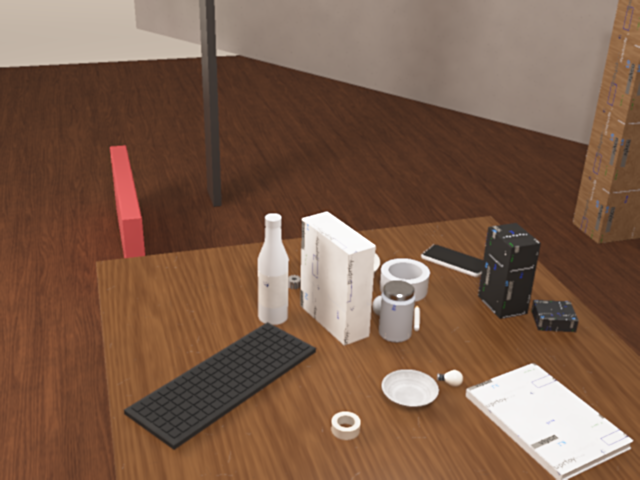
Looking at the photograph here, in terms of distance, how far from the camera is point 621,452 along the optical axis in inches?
51.50

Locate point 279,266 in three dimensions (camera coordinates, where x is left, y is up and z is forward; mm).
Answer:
(80, -52, 1543)

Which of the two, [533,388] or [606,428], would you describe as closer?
[606,428]

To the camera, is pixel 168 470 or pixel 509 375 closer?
pixel 168 470

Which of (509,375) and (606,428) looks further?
(509,375)

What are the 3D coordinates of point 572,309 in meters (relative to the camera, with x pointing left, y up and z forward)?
(-0.525, -0.144, 1.632)

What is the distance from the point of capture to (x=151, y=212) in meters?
3.53

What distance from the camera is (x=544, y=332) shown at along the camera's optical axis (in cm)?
160.9

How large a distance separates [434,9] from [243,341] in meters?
3.65

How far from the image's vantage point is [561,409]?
137.5 centimetres

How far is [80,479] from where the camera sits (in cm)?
212.2

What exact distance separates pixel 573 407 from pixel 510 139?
3.26 metres

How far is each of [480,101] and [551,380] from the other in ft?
11.53

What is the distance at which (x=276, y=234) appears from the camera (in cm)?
152.4

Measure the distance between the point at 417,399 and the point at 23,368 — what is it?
1599 millimetres

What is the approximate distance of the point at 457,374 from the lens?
143.5 cm

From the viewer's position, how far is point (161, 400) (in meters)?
1.36
